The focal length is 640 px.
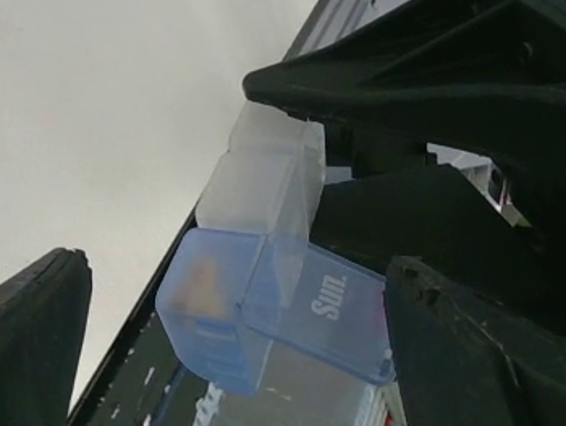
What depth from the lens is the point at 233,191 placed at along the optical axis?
0.170 m

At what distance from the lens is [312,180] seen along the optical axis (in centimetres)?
20.2

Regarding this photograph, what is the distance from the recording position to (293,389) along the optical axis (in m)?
0.671

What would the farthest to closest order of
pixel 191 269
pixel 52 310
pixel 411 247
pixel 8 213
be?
pixel 8 213
pixel 411 247
pixel 191 269
pixel 52 310

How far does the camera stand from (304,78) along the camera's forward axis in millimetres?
183

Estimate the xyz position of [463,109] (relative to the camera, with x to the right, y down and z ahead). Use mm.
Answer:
(43, -25, 154)

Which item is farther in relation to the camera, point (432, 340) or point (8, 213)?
point (8, 213)

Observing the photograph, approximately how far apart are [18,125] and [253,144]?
0.203 metres

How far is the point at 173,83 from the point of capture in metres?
0.454

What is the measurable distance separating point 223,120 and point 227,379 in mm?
376

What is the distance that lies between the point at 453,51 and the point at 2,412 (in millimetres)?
143

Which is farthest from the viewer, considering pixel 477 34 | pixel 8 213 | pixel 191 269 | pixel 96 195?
pixel 96 195

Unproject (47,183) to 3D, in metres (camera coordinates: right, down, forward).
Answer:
(-0.134, -0.017, 0.353)

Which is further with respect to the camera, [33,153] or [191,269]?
[33,153]

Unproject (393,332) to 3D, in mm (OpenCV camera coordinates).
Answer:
(23, 25, 138)

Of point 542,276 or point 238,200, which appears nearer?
point 238,200

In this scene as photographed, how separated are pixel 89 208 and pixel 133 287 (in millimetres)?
71

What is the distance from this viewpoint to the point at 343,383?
810 mm

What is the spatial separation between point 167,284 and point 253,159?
0.143 ft

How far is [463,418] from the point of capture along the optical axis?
0.320ft

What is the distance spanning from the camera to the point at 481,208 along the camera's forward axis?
0.213 m

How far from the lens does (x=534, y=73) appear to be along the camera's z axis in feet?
0.560

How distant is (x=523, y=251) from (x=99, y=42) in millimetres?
288
